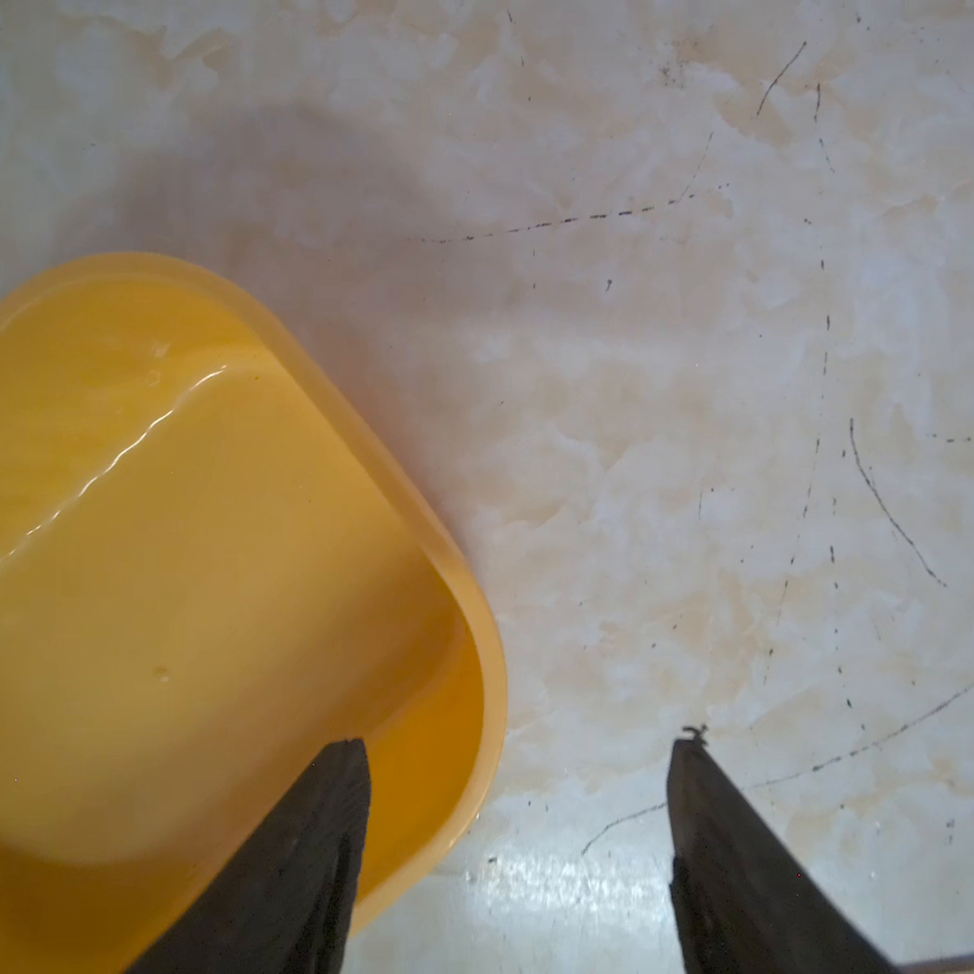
How far to go forward till I'm level with the storage box near [491, 643]? In cm, please. No need to be exact.
For the fingertips to be even with the storage box near [491, 643], the arm must advance 3 cm.
